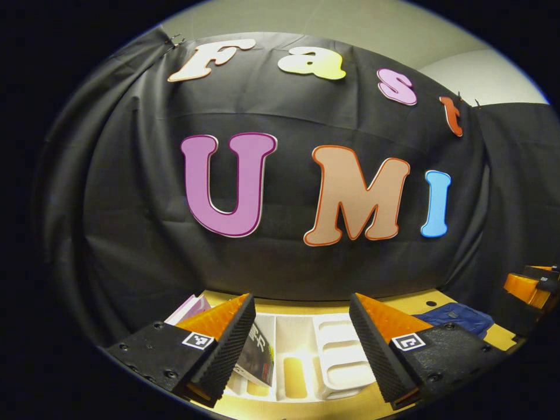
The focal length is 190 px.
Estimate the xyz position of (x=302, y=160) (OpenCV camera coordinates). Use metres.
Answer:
(0.056, -0.146, 0.468)

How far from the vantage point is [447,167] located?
43.4 centimetres

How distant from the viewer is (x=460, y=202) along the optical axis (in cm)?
44.0

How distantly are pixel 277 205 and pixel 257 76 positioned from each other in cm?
48.7

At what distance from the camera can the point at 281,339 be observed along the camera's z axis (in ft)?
1.106

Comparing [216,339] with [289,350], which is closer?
[216,339]

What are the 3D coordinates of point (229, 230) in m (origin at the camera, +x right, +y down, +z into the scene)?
(-0.145, 0.064, 0.518)

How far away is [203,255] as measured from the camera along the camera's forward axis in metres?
0.562

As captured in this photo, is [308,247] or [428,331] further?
[308,247]

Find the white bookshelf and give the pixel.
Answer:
[335, 356]

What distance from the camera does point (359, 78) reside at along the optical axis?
0.459m

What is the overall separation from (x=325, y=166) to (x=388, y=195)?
221 millimetres

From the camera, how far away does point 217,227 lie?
51.9cm

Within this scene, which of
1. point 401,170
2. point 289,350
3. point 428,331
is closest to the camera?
point 428,331

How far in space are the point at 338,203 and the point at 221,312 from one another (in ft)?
1.441

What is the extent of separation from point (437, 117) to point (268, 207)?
717 mm

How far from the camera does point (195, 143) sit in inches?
18.63

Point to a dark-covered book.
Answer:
[258, 359]

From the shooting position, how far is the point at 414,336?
0.051 metres
